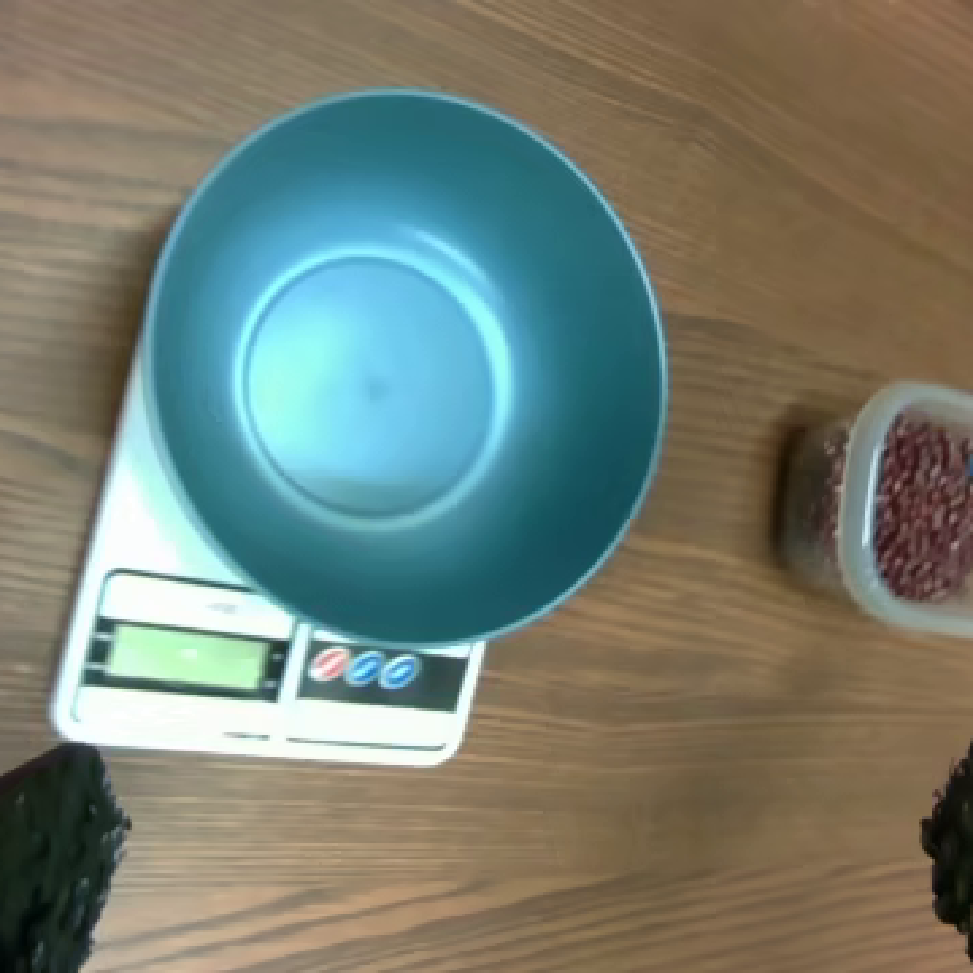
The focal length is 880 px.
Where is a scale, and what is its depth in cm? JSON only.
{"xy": [193, 674], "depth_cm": 31.1}
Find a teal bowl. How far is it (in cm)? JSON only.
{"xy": [409, 366], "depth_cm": 33.1}
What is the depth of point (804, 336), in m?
0.48
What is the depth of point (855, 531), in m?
0.40
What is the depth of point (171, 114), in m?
0.32
